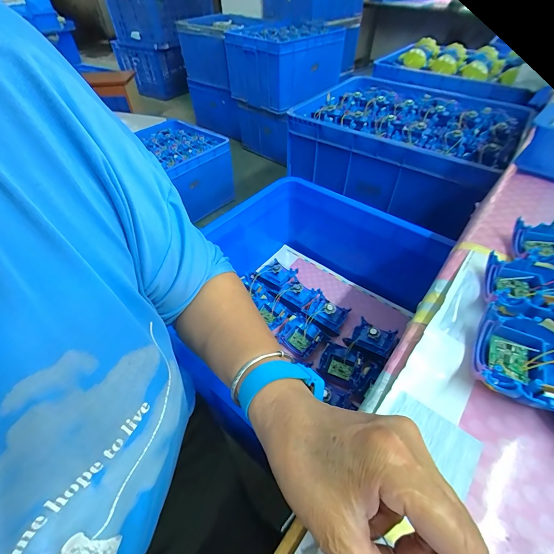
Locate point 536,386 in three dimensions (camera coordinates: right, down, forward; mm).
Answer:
(202, 85, 231)

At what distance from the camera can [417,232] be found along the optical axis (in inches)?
22.42

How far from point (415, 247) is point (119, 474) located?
0.578 metres

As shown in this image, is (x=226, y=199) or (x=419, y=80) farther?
(x=226, y=199)

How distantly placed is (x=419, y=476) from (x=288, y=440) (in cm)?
7.2

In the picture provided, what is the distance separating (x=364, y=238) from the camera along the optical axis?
666 mm

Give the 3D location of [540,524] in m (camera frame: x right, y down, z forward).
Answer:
(0.181, 0.170, 0.203)

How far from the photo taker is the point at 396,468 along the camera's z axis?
14.1 cm

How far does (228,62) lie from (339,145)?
1587 mm

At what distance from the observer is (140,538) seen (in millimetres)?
234

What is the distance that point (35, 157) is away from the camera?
153mm

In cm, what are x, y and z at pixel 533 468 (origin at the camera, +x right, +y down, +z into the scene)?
(19.5, 14.6, 22.5)

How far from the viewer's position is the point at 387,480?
140 mm

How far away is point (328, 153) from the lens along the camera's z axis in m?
0.818

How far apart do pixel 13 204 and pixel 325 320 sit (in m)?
0.582

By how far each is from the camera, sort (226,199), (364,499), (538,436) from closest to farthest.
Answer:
(364,499) < (538,436) < (226,199)

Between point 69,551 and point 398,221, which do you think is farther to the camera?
point 398,221

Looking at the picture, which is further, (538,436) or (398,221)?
(398,221)

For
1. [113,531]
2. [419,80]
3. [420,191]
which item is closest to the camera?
[113,531]

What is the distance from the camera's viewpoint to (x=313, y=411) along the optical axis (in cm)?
18.9

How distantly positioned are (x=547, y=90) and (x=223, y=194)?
1.371 meters

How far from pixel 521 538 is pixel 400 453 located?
0.487 ft

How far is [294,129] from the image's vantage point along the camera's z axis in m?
0.850
